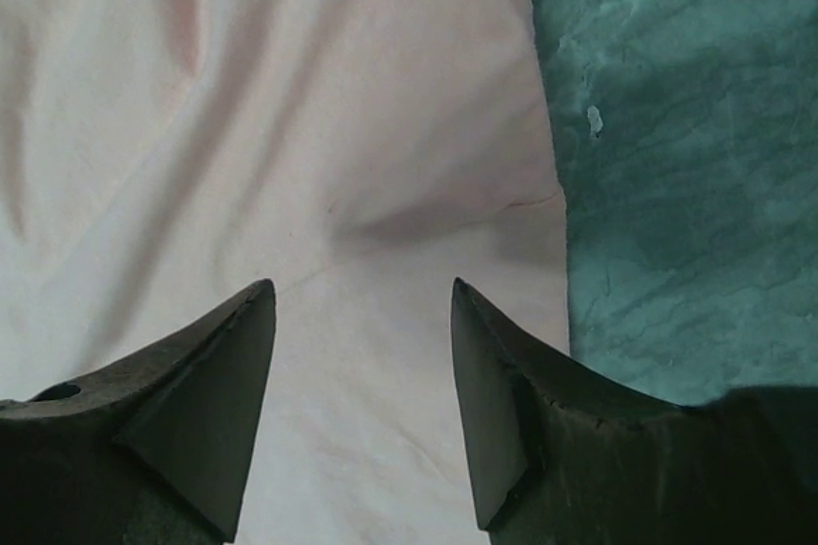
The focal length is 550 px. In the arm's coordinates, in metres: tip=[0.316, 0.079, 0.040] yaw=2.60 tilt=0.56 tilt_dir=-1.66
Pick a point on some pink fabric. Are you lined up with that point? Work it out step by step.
Pink fabric: at (192, 96)
Spot straight below the gripper: (388, 253)
Error right in the image ≈ -0.062 m
Error up in the image ≈ 0.048 m
Image right, in the arm's axes = (cos(yaw), sin(yaw)) = (cos(2.60), sin(2.60)) = (-0.857, 0.516)
Image up, in the arm's axes = (-sin(yaw), cos(yaw)) = (-0.516, -0.857)
Move = error right × image right + error up × image up = -0.062 × (-0.857, 0.516) + 0.048 × (-0.516, -0.857) = (0.028, -0.073) m
Target = tip + move = (0.316, 0.079) + (0.028, -0.073) = (0.344, 0.006) m
Distance to move = √(0.028² + (-0.073)²) = 0.078 m
Lined up (within 0.02 m)? 0.078 ≥ 0.02, so no
